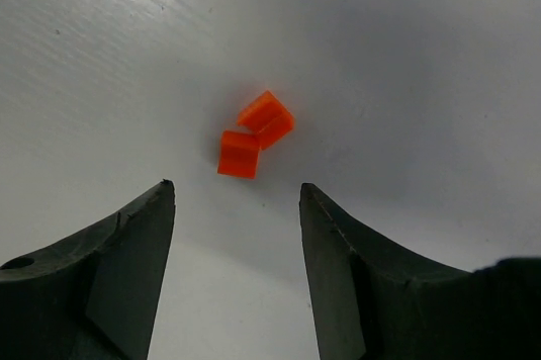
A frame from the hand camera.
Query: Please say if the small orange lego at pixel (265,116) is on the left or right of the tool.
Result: Right!
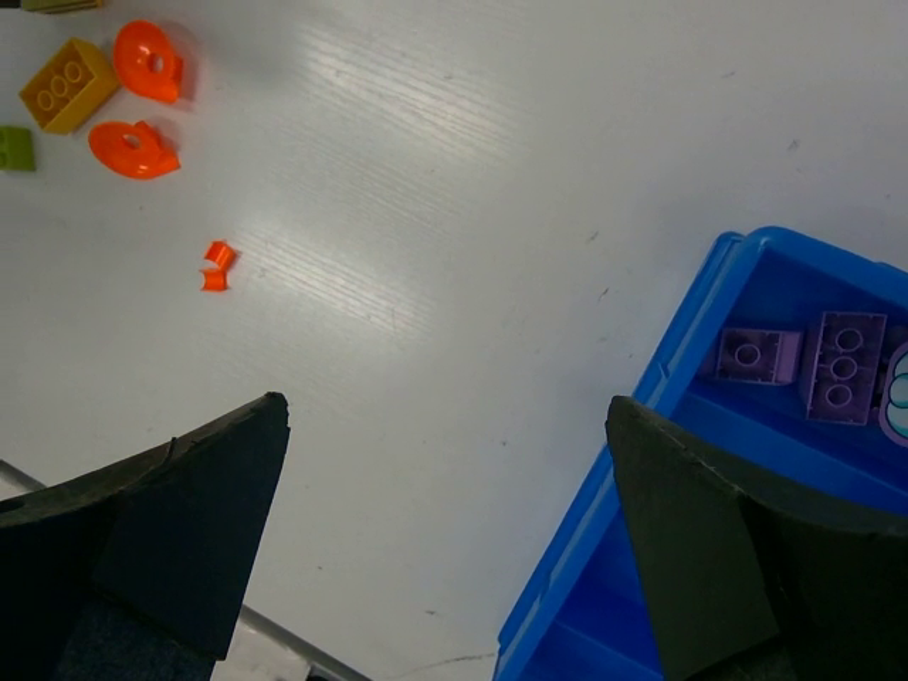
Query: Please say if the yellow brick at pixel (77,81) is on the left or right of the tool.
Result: Left!
